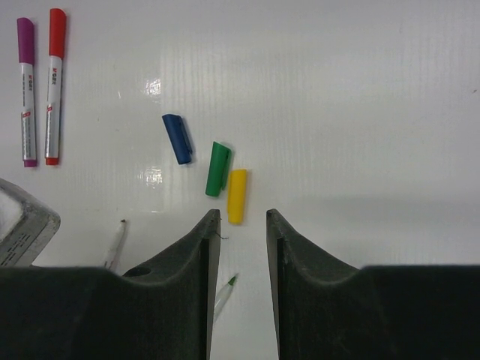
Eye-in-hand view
In image coordinates, must the blue cap located at (174, 123) move up or down to reach the yellow cap located at (237, 187)?
Answer:
Down.
Does the gripper move toward the blue cap located at (174, 123) when it travels right? Return a boolean.
Answer:
False
Looking across the image horizontally, which side of the green cap located at (220, 153) are the gripper fingers on?
Answer:
Right.
From the yellow cap located at (237, 187), in which camera directions and by how much does the green cap located at (220, 153) lie? Left/right, up/down, forward/back please.
Answer:
Left 13 mm; up 26 mm; forward 2 mm.
